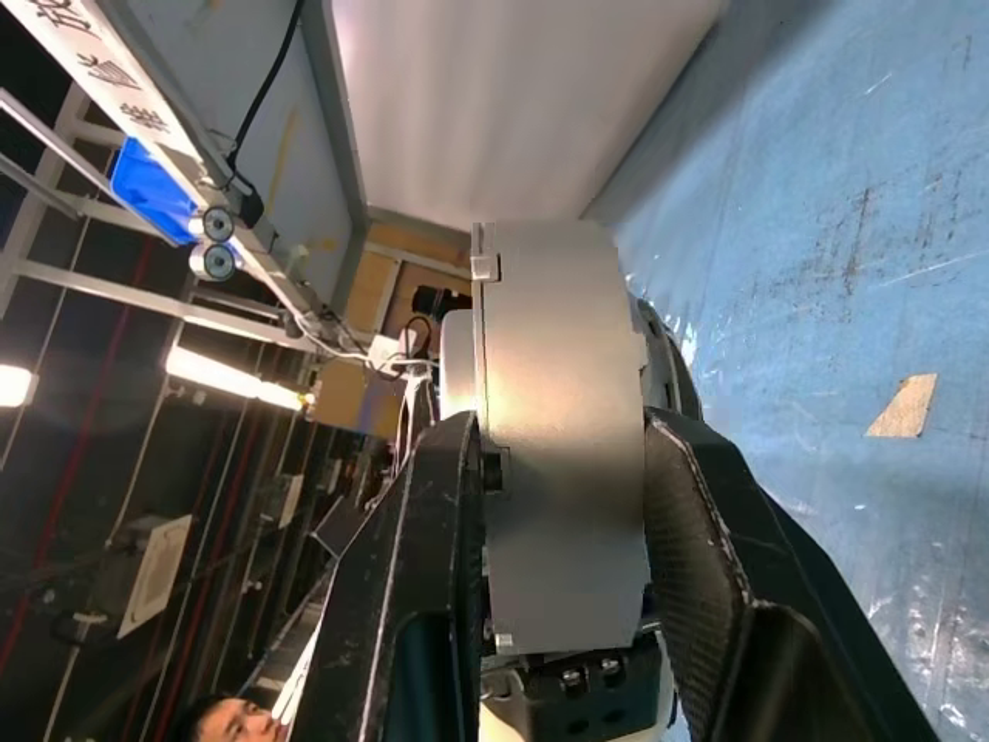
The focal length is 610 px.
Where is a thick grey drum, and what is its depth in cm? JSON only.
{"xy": [557, 450], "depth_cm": 9.0}
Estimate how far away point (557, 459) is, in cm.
9.0
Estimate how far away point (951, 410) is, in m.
0.21
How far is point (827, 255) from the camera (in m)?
0.32
